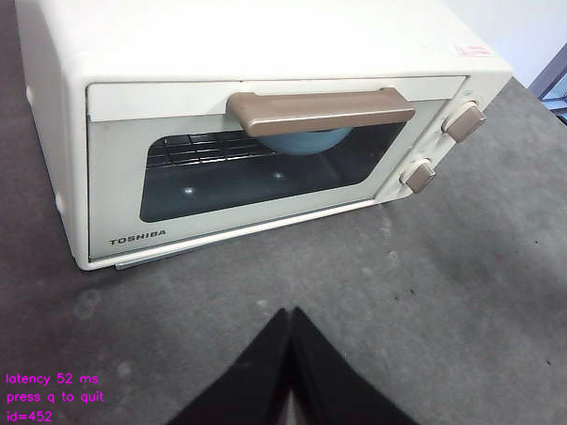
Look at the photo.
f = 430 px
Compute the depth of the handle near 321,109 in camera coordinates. 0.263 m
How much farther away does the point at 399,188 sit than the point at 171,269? 0.099 m
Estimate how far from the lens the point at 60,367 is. 0.304 m
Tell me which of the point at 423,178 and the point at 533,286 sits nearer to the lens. the point at 423,178
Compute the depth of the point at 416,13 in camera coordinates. 0.380 m
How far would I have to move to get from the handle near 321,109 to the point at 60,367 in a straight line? 0.253 m
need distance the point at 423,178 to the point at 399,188 0.036 m
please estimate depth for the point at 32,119 0.433 m
